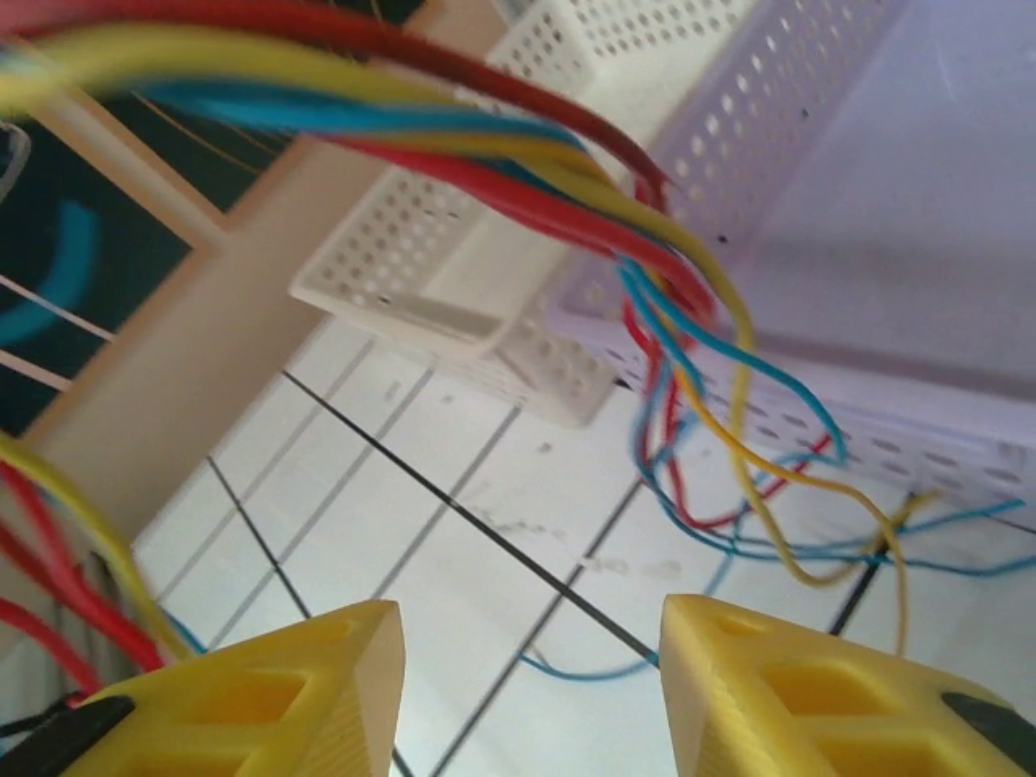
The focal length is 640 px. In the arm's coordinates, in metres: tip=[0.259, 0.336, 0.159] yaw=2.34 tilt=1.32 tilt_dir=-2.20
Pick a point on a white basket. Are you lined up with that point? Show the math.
White basket: pixel (423, 266)
Spot straight below the gripper: below the picture
Error right in the picture: about -0.169 m
Error up in the picture: about 0.395 m
Picture right, in the arm's axes = (cos(yaw), sin(yaw)) = (cos(2.34), sin(2.34)) = (-0.696, 0.718)
Picture up, in the arm's axes = (-sin(yaw), cos(yaw)) = (-0.718, -0.696)
Move = error right * picture right + error up * picture up = -0.169 * (-0.696, 0.718) + 0.395 * (-0.718, -0.696) = (-0.166, -0.396) m
Target = tip + move = (0.259, 0.336) + (-0.166, -0.396) = (0.093, -0.060) m
Length of the move = sqrt((-0.166)^2 + (-0.396)^2) = 0.429 m
Lined up (within 0.02 m)? 0.429 >= 0.02, so no
